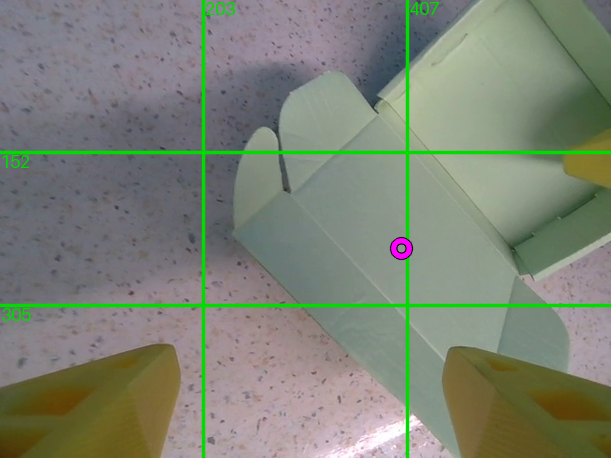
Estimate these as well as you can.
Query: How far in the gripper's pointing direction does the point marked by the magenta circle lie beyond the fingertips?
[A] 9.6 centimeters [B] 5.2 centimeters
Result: [A]
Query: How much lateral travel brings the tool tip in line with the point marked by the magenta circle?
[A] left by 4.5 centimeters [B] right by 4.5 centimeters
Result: [B]
